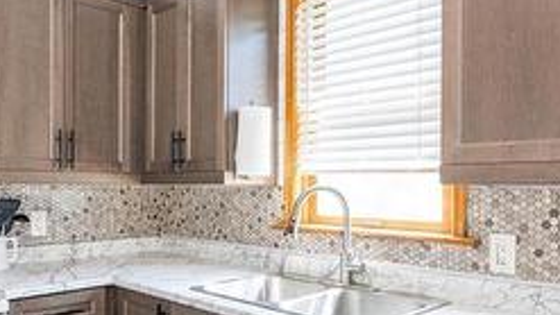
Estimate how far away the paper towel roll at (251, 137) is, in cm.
221.3
